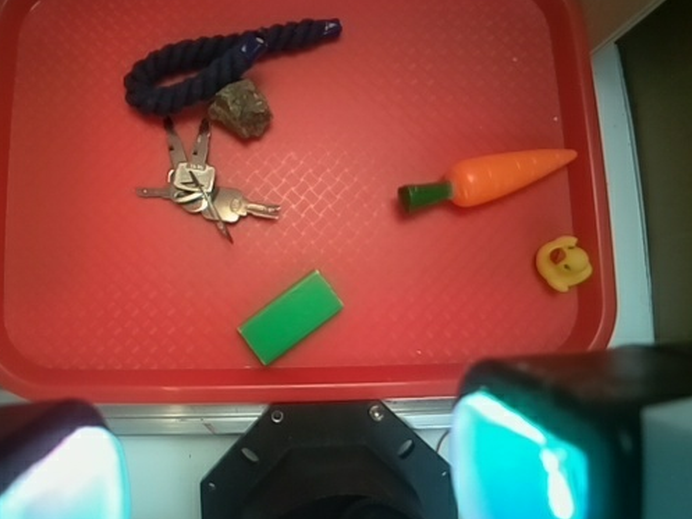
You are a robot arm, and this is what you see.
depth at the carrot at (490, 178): 301 millimetres
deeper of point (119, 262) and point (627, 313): point (627, 313)
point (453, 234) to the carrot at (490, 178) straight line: 42 millimetres
